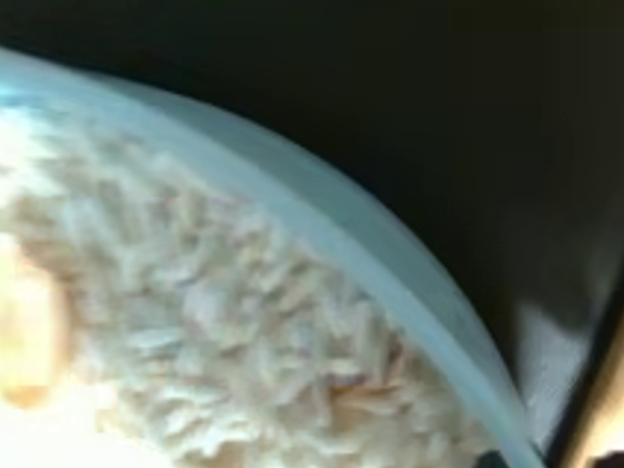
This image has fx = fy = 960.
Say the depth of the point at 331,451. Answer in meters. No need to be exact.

About 0.11 m from the camera.

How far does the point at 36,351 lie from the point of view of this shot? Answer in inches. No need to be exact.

It's roughly 4 in from the lens.

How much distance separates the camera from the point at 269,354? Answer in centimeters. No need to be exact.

It's 11 cm away.

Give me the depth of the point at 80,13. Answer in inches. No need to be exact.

I'd say 4 in.

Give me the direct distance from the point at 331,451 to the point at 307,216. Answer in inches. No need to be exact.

Around 1 in.

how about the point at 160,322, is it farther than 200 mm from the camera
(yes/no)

no

